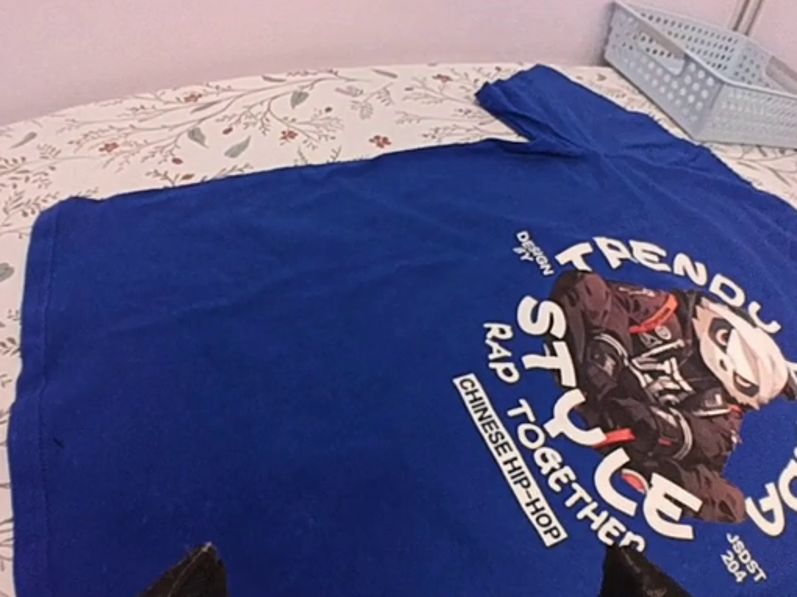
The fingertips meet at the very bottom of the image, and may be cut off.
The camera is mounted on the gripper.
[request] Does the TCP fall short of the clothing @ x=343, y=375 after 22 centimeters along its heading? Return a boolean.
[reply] false
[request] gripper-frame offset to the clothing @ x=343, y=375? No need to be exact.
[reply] left 3 centimeters; down 5 centimeters; forward 15 centimeters
